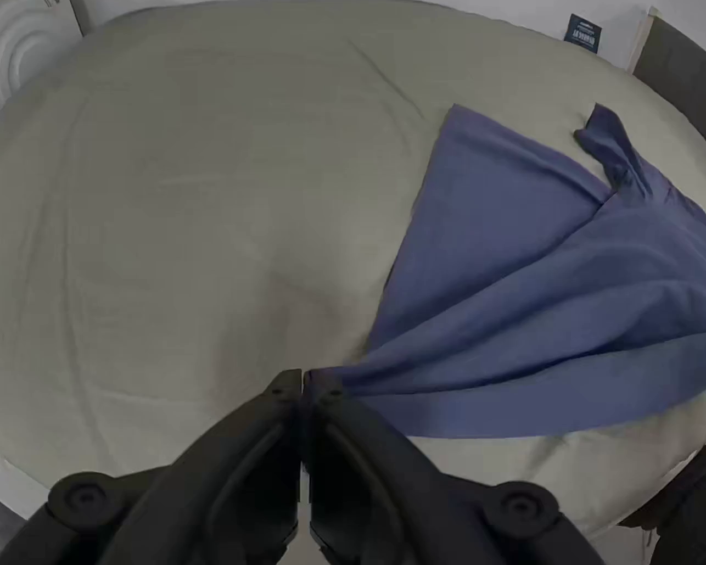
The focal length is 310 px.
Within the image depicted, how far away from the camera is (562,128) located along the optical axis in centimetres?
33.6

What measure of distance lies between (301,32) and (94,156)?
0.41 metres

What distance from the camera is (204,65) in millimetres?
336

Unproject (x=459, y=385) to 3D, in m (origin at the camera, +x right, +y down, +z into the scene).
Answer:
(0.064, 0.062, 0.176)

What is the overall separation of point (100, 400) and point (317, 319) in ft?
0.50

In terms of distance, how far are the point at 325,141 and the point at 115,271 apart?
211mm

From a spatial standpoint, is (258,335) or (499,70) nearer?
(258,335)

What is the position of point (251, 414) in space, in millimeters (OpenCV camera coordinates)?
(-27, 38, 80)

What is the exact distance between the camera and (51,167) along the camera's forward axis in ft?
0.75

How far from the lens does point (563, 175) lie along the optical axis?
10.45 inches

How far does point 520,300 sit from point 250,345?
180 millimetres

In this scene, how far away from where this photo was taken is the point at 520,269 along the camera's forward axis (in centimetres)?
21.2

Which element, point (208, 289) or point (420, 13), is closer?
point (208, 289)

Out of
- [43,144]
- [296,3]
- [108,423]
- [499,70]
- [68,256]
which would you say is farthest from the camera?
[296,3]

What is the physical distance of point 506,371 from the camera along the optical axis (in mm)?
181

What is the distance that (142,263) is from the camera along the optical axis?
0.19 m

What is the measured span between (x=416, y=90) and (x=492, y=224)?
20.6cm

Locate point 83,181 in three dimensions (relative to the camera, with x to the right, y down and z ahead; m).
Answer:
(-0.270, -0.096, 0.222)

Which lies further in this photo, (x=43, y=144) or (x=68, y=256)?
(x=43, y=144)

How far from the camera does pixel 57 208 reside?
20.4cm

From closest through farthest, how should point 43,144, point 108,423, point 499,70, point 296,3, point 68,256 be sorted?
point 108,423 < point 68,256 < point 43,144 < point 499,70 < point 296,3

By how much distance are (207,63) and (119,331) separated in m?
0.40

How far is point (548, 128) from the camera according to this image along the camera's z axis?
1.070ft
